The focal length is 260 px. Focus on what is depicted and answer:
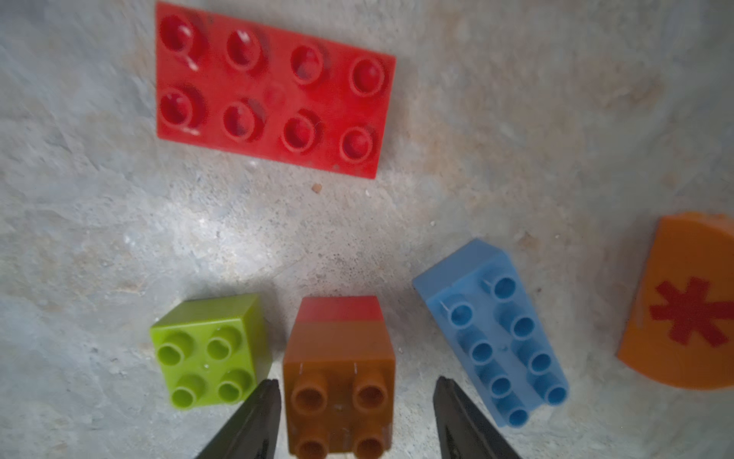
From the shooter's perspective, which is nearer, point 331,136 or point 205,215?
point 331,136

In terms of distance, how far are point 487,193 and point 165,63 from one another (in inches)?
4.43

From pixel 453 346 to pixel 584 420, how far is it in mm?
100

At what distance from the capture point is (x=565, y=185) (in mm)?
102

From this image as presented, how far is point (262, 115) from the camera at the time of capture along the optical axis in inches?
2.98

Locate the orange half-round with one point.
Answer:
[687,306]

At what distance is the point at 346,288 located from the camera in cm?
10.9

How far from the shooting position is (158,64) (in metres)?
0.071

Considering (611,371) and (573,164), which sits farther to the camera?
(611,371)

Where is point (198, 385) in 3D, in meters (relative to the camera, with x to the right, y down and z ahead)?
(-0.057, 0.048, 0.094)

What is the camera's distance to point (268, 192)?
9.8 cm

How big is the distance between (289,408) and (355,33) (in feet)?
0.369

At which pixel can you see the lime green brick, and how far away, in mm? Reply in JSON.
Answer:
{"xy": [207, 349], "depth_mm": 88}

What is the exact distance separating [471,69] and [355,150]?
5.4 centimetres

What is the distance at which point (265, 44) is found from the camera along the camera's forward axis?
71mm

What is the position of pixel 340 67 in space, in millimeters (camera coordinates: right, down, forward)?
(-4, -46, 73)

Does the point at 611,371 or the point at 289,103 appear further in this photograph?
the point at 611,371

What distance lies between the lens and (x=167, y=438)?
12.2 cm

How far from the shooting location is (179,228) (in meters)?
0.100

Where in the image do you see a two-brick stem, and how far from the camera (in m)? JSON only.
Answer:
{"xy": [339, 358], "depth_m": 0.071}
